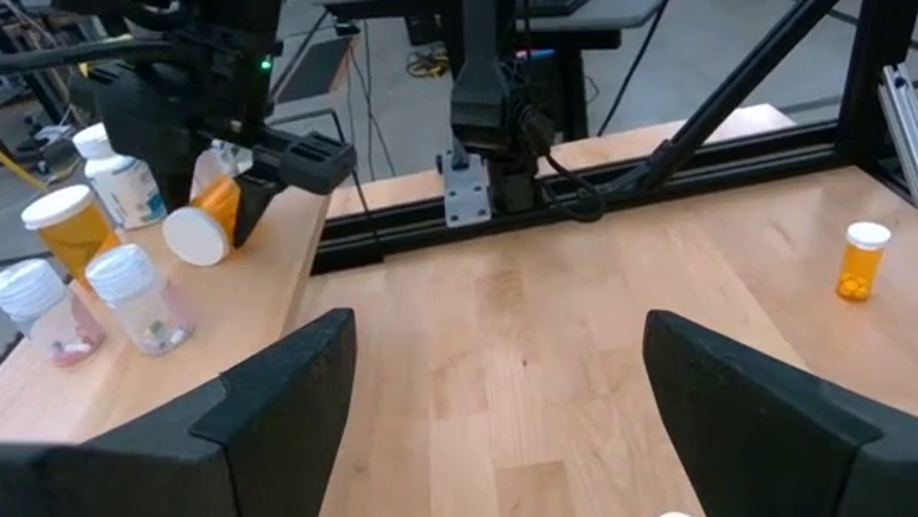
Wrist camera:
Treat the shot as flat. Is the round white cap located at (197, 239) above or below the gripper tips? Above
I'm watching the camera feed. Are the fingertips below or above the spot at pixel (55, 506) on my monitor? Above
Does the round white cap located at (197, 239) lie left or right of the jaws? Left
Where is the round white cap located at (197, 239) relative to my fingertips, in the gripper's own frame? Left by 0.187 m, down by 0.070 m, forward by 0.261 m
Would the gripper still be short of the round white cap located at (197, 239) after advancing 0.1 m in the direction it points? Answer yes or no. Yes
